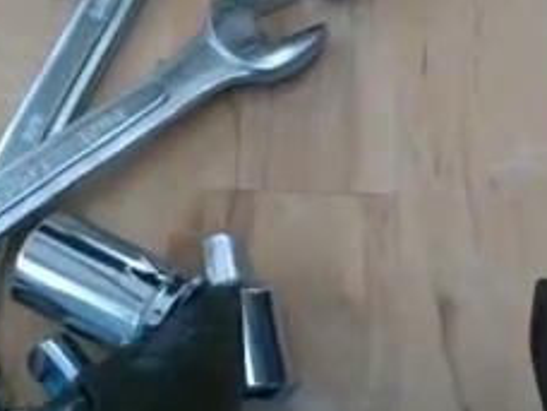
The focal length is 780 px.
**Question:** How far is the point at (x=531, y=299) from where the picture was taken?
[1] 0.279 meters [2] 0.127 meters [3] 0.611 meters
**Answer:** [2]

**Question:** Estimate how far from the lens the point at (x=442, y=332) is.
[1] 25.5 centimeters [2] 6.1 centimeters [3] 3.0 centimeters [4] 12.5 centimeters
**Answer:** [4]

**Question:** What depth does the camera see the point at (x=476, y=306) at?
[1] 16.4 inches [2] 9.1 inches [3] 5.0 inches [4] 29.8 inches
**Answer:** [3]

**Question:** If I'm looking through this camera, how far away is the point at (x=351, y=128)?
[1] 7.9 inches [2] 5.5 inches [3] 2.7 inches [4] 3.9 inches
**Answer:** [2]

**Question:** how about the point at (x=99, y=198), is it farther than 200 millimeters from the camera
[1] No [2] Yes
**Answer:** [1]

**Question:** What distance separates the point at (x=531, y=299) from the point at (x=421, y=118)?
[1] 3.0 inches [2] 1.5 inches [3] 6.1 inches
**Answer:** [2]

